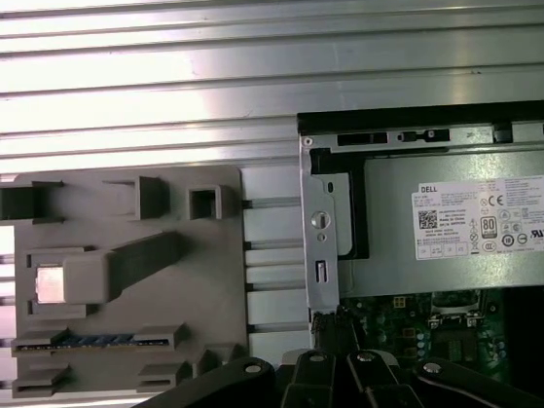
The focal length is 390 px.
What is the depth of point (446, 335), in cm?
34.9
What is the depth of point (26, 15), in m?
0.379
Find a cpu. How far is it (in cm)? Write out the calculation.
Position in the image: (51, 287)
Edges: (50, 266), (50, 303)
Span in the image = 303 - 266 = 37 px
Real span ≈ 3.4 cm
Depth = focal length * real span / span in the image = 390 * 3.4 / 37 = 35.8 cm
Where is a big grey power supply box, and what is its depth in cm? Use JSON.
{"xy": [456, 222], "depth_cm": 21.4}
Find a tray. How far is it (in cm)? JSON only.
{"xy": [210, 271], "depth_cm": 36.5}
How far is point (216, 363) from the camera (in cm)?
35.2
